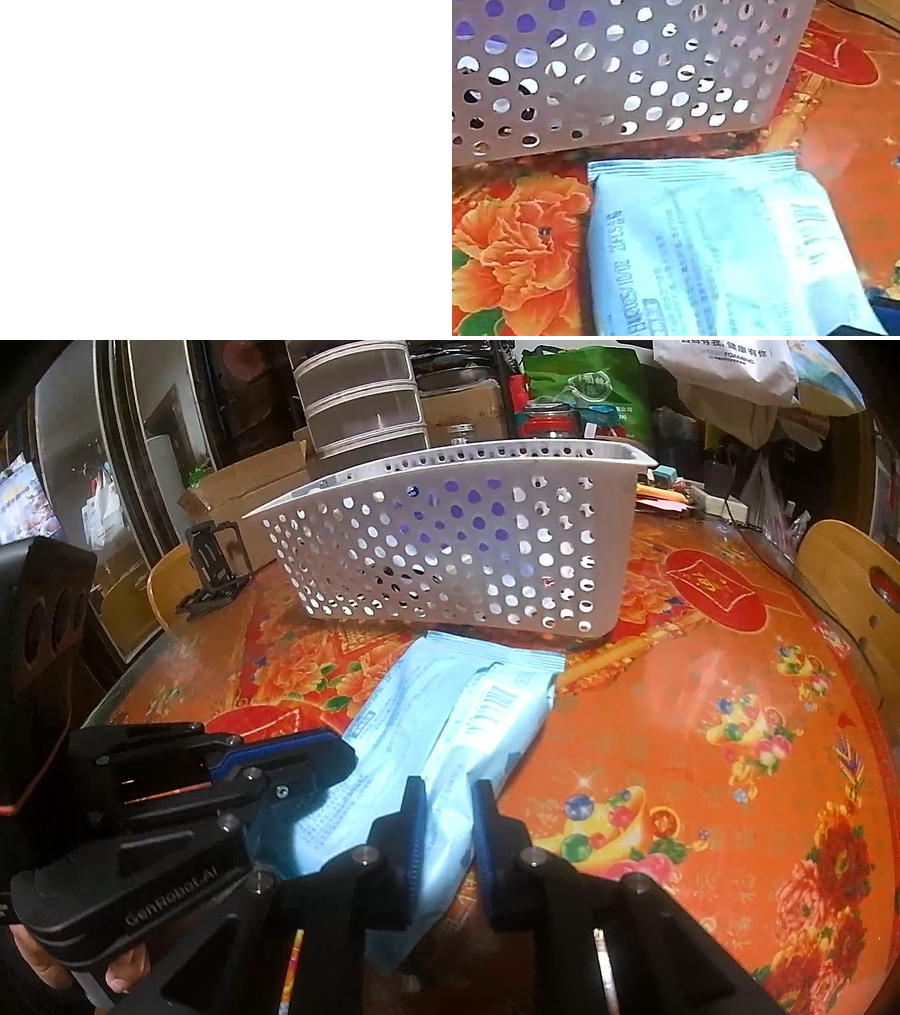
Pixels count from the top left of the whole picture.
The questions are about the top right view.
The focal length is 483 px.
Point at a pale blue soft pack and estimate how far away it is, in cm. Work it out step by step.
Pixel: (728, 288)
Endpoints: (596, 332), (876, 319)
Span in pixels = sqrt((876 - 596)**2 + (332 - 319)**2) = 280 px
Actual span ~ 8.8 cm
Depth = focal length * actual span / span in pixels = 483 * 8.8 / 280 = 15.2 cm
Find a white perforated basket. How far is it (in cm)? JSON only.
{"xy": [501, 54], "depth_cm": 16.7}
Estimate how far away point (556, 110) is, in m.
0.200
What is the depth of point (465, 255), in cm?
18.6
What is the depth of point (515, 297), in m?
0.175
